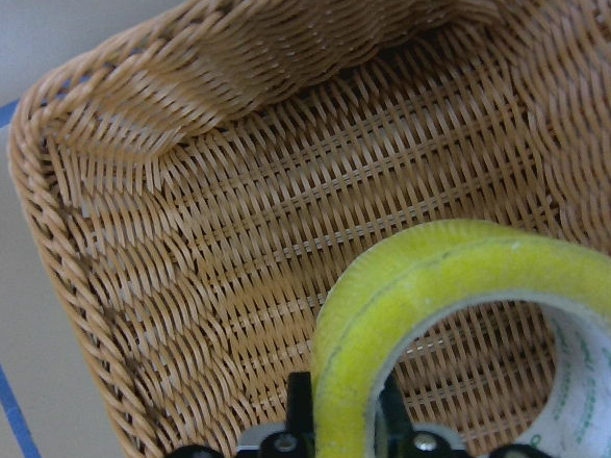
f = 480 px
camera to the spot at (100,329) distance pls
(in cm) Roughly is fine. ~19 cm.
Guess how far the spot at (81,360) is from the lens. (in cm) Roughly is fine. ~27 cm.
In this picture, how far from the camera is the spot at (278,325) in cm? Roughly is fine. ~24 cm.
